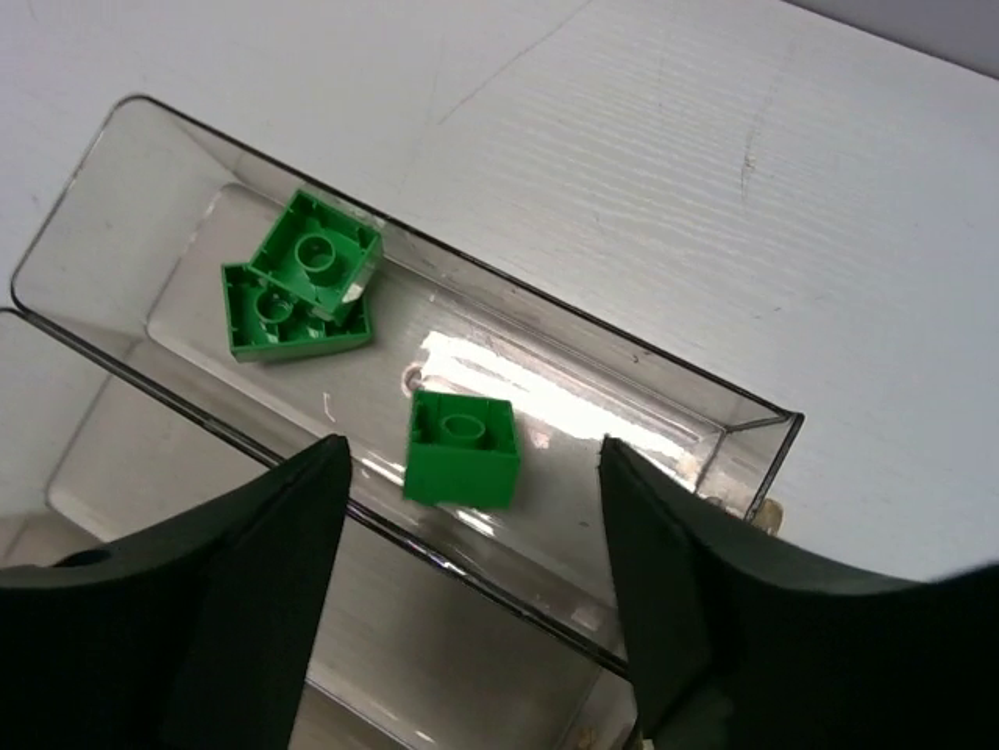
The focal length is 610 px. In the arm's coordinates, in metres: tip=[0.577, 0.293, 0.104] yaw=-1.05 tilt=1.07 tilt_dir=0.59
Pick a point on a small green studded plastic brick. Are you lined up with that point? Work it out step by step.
Small green studded plastic brick: at (462, 461)
Spot straight below the gripper: (493, 460)
Gap right in the picture ≈ -0.008 m
Gap up in the picture ≈ 0.000 m
Picture right, in the arm's axes = (cos(yaw), sin(yaw)) = (cos(-1.05), sin(-1.05)) = (0.498, -0.867)
Picture up, in the arm's axes = (-sin(yaw), cos(yaw)) = (0.867, 0.498)
Move = gap right · picture right + gap up · picture up = -0.008 · (0.498, -0.867) + 0.000 · (0.867, 0.498) = (-0.004, 0.007) m
Target = tip + move = (0.577, 0.293) + (-0.004, 0.007) = (0.573, 0.300) m
Length of the move = √((-0.004)² + 0.007²) = 0.008 m
Lined up (within 0.02 m)? 0.008 < 0.02, so yes
